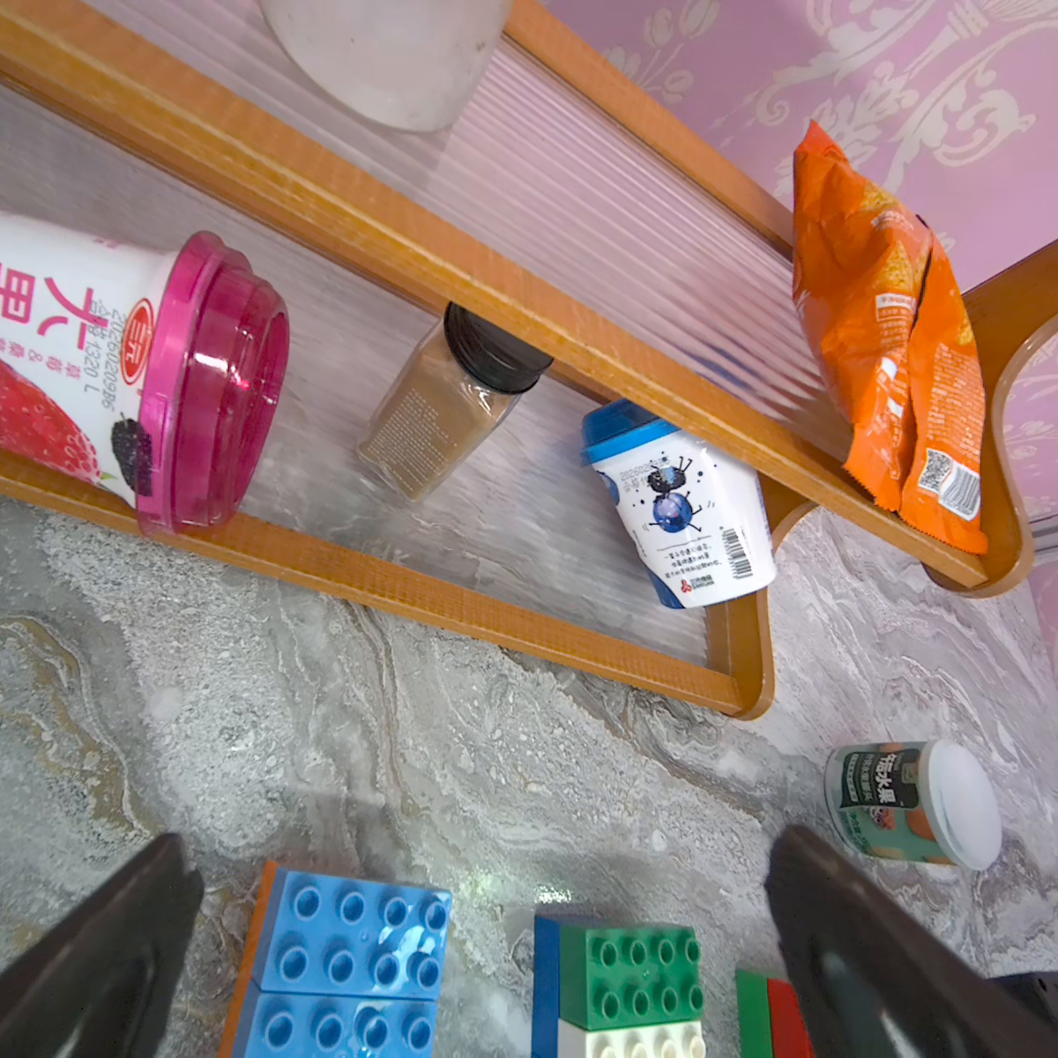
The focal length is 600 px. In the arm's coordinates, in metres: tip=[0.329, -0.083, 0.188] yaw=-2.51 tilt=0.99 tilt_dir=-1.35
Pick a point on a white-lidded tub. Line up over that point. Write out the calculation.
White-lidded tub: at (917, 805)
Going straight down, the gripper lands at: (256, 822)
Offset right in the picture ≈ 0.366 m
Offset up in the picture ≈ 0.001 m
Picture right, in the arm's axes = (cos(yaw), sin(yaw)) = (cos(-2.51), sin(-2.51)) = (-0.807, -0.590)
Picture up, in the arm's axes = (-sin(yaw), cos(yaw)) = (0.590, -0.807)
Move = offset right * picture right + offset up * picture up = 0.366 * (-0.807, -0.590) + 0.001 * (0.590, -0.807) = (-0.295, -0.217) m
New position = tip + move = (0.329, -0.083) + (-0.295, -0.217) = (0.034, -0.300) m
Distance to move = sqrt((-0.295)^2 + (-0.217)^2) = 0.366 m
Already lined up (within 0.02 m)? 0.366 >= 0.02, so no
